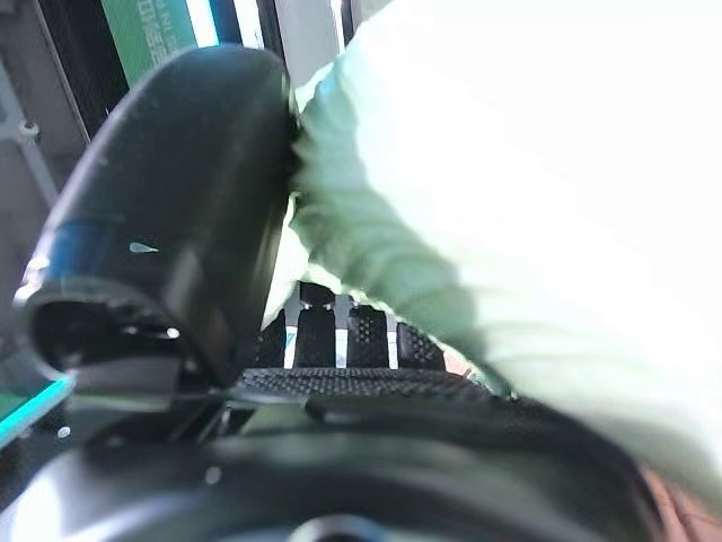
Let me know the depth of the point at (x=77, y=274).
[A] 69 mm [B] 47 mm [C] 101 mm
[B]
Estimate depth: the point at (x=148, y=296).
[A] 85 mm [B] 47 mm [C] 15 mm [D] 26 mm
[B]
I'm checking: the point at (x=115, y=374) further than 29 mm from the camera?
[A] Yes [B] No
[A]
